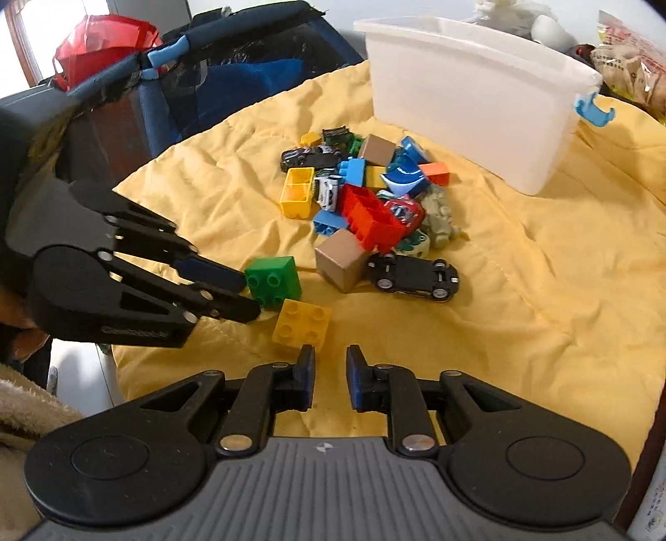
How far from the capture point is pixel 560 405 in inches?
5.91

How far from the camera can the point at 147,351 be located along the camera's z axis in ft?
0.674

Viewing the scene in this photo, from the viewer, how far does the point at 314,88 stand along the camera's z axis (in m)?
0.417

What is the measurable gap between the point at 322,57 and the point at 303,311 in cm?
83.1

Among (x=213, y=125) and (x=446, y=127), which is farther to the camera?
(x=213, y=125)

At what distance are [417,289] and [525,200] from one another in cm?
17.7

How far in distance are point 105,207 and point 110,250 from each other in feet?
0.164

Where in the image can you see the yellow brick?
[302,322]

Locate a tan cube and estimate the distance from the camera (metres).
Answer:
(337,260), 0.210 metres

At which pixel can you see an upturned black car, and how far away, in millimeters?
[412,277], 209 millimeters

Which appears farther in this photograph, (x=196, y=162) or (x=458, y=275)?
(x=196, y=162)

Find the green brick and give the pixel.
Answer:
[272,281]

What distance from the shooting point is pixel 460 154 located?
0.306 meters

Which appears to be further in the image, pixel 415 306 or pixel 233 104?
pixel 233 104

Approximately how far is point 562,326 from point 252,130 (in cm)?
41.5

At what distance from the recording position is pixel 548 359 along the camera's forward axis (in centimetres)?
16.9

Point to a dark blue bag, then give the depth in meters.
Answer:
[233, 71], 0.619 meters

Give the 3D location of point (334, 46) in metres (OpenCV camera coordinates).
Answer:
(0.012, -0.664, 0.697)

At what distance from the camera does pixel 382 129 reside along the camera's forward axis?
358mm

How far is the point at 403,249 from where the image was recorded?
227 millimetres

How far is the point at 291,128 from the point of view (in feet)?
1.165

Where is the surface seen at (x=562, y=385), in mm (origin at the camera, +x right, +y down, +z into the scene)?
(156, 70, 157)
